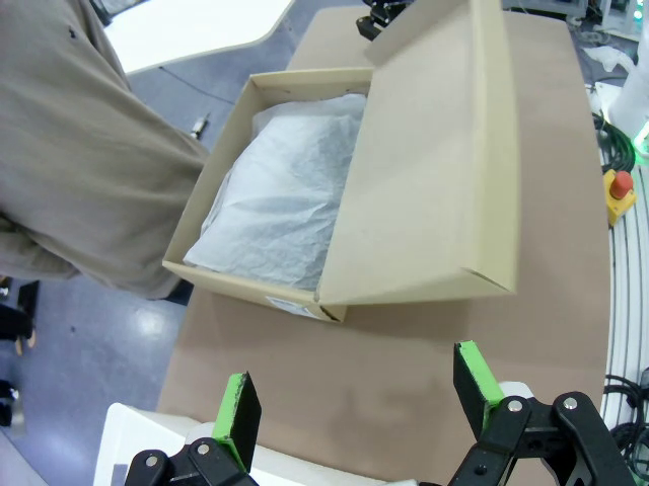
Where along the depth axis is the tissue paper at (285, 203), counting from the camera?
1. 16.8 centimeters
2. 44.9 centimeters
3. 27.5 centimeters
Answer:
2. 44.9 centimeters
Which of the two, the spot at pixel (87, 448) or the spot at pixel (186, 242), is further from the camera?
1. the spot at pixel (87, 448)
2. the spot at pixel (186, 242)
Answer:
1. the spot at pixel (87, 448)
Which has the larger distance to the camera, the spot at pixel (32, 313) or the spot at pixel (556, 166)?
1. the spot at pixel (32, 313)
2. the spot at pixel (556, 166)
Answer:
1. the spot at pixel (32, 313)
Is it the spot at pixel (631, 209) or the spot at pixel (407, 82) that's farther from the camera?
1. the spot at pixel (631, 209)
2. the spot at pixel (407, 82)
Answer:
1. the spot at pixel (631, 209)
